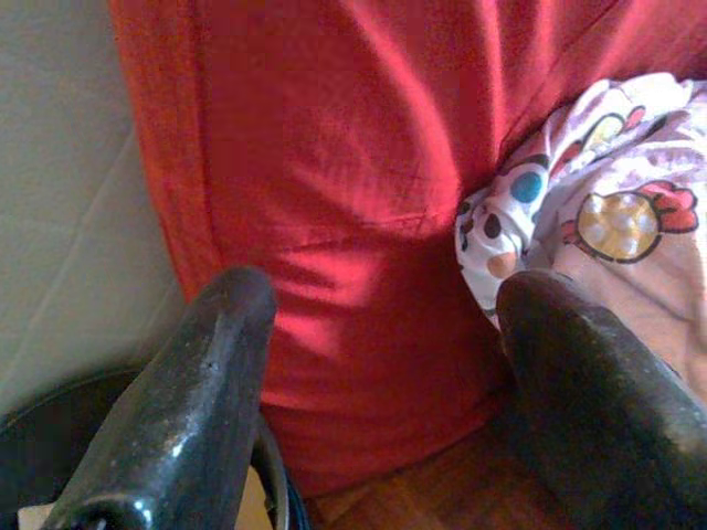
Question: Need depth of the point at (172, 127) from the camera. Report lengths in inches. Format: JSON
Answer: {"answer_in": 9.6}

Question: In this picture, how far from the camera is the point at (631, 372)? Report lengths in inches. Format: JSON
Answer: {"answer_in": 2.4}

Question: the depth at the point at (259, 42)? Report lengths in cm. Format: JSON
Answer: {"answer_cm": 19.3}

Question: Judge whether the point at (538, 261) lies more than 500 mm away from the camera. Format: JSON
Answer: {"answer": false}

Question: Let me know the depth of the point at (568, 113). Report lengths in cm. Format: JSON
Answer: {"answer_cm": 39.3}

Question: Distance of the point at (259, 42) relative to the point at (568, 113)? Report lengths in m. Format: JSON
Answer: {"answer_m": 0.312}

